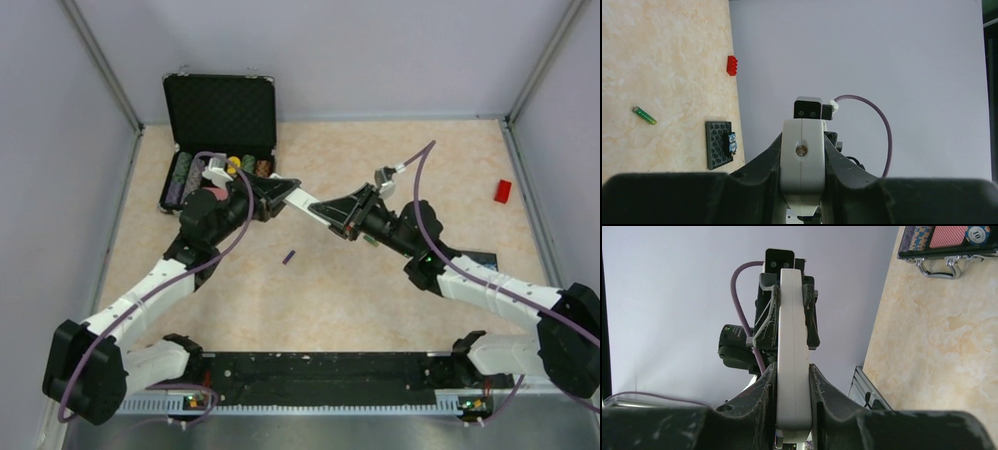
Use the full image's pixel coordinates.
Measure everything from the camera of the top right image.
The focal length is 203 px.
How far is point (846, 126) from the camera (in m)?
0.80
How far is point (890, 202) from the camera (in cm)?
3.3
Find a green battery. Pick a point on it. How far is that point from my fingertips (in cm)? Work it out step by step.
Where the fingertips would meet: at (803, 138), depth ≈ 14.9 cm
Green battery: at (644, 116), depth ≈ 34.2 cm
Forward = object depth − fingertip depth = 34.2 − 14.9 = 19.3 cm
Right of the fingertips ≈ -27.3 cm
Down from the fingertips ≈ -1.1 cm
Distance = √(forward² + right² + down²) = √(19.3² + (-27.3)² + (-1.1)²) = 33.5 cm
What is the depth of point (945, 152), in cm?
77.2
